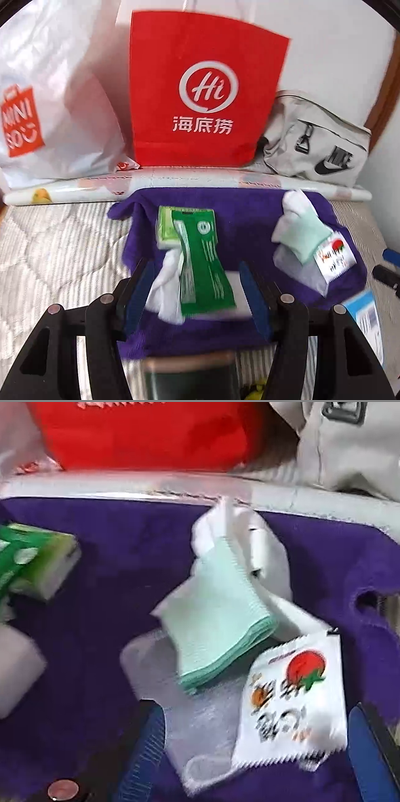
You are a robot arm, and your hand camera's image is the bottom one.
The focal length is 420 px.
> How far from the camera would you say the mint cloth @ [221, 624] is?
22.6 cm
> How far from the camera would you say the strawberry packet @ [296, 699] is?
19.2 cm
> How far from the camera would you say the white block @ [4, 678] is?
23.6 cm
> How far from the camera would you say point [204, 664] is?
22.8 cm
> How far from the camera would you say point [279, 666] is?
21.0 cm
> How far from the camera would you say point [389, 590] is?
22.2 cm
